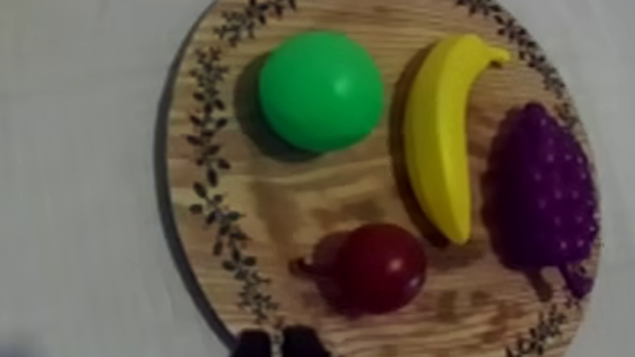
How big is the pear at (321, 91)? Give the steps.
True size ~ 7.0 cm
Edges: (258, 91), (383, 91)
Apparent size = 383 - 258 = 125 px
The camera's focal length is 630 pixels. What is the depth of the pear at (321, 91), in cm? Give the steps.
Depth = focal length * true size / apparent size = 630 * 7.0 / 125 = 35.3 cm
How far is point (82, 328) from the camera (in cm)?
32.0
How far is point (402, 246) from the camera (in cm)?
34.3
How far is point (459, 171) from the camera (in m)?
0.378
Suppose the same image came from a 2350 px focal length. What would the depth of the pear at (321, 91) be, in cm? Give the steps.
Depth = focal length * true size / apparent size = 2350 * 7.0 / 125 = 131.6 cm
